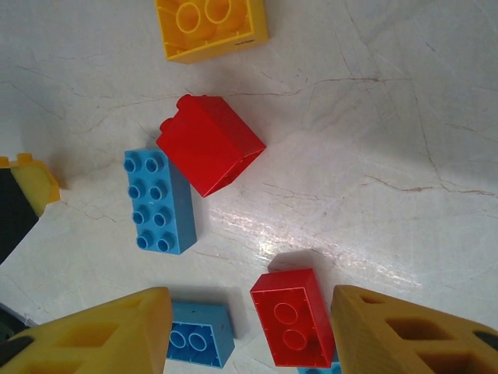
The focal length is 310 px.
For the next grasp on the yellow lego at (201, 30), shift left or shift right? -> I'm going with left.
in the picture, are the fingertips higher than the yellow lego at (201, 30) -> No.
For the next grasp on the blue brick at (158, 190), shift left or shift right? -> I'm going with left.
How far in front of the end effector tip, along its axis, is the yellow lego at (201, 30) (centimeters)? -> 9.3 cm.
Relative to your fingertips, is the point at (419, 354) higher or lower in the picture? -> In the picture, the point at (419, 354) appears lower than the fingertips.
